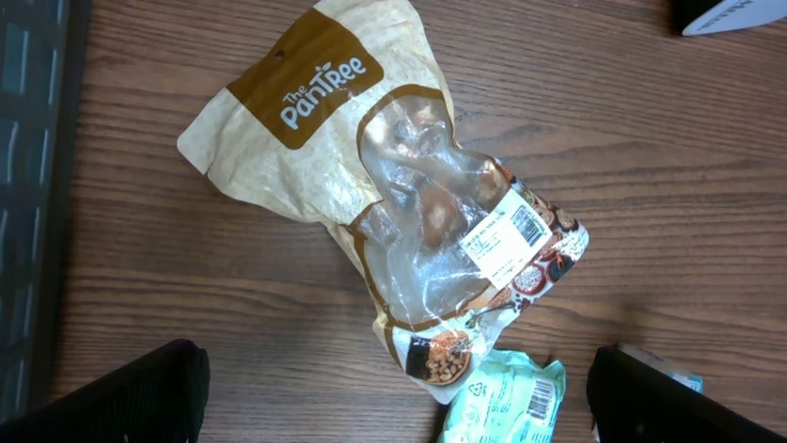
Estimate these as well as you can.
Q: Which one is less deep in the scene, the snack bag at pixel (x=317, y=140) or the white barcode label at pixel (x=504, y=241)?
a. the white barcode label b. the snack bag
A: b
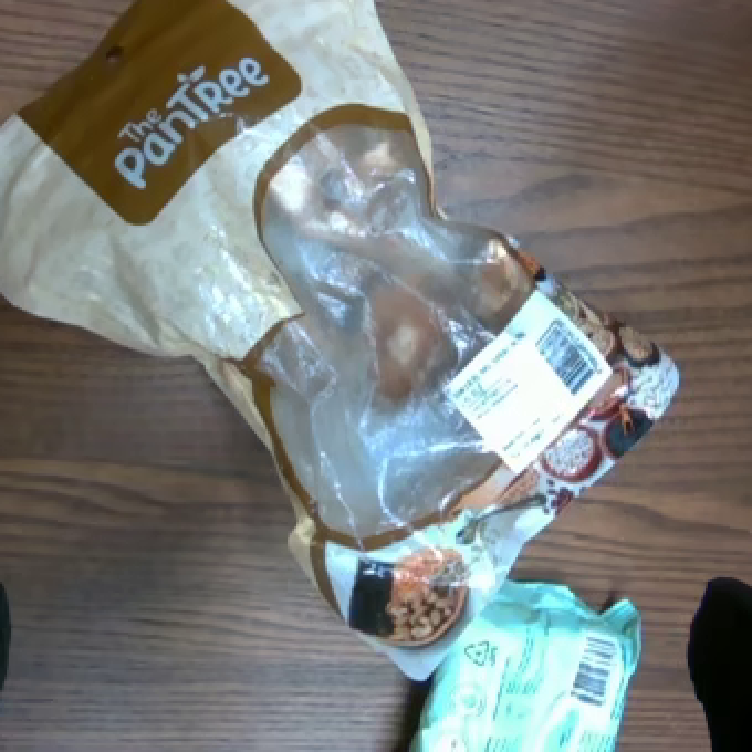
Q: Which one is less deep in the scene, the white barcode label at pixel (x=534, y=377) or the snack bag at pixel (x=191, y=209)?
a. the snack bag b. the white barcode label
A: a
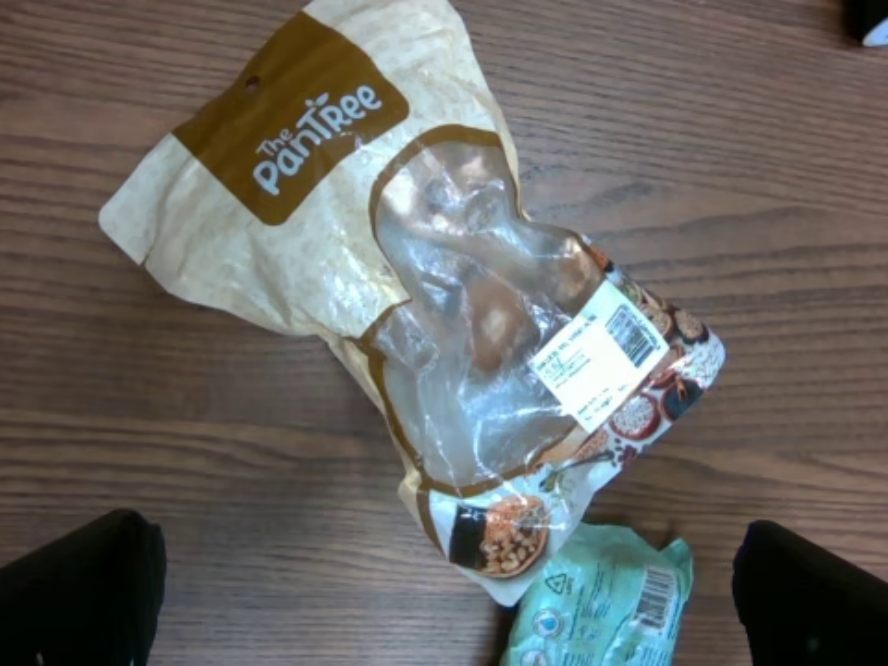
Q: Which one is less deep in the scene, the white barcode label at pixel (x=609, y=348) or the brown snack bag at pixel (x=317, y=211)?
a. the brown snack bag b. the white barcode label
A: a
